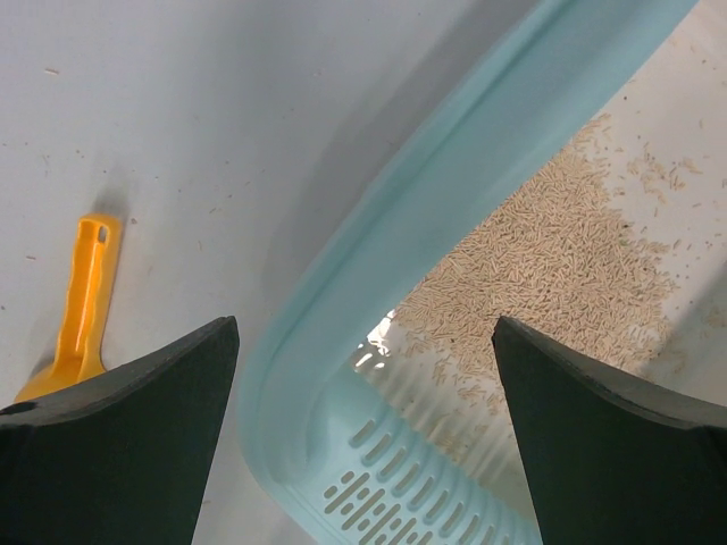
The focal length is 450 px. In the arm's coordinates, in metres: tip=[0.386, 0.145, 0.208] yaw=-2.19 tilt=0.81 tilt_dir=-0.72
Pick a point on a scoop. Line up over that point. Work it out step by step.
Scoop: pixel (76, 362)
Spot straight below the gripper: (350, 292)
Offset right in the picture ≈ -0.187 m
Offset up in the picture ≈ -0.061 m
Picture right, in the arm's axes = (cos(yaw), sin(yaw)) = (cos(-2.19), sin(-2.19)) = (-0.580, -0.814)
Picture up, in the arm's axes = (-sin(yaw), cos(yaw)) = (0.814, -0.580)
Move = offset right × picture right + offset up × picture up = -0.187 × (-0.580, -0.814) + (-0.061) × (0.814, -0.580) = (0.059, 0.188) m
Target = tip + move = (0.386, 0.145) + (0.059, 0.188) = (0.445, 0.333) m
Distance to move = √(0.059² + 0.188²) = 0.197 m
Lined up before moving (within 0.02 m)? 0.197 ≥ 0.02, so no
